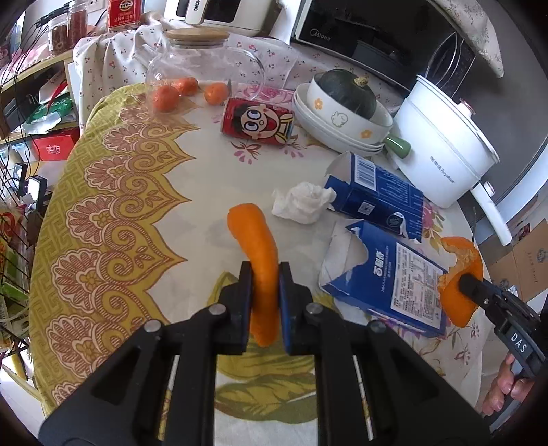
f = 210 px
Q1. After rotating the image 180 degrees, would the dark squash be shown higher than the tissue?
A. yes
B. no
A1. B.

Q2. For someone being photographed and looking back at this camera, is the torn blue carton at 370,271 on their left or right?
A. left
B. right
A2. A.

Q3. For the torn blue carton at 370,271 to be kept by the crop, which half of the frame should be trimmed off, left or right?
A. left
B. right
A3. A.

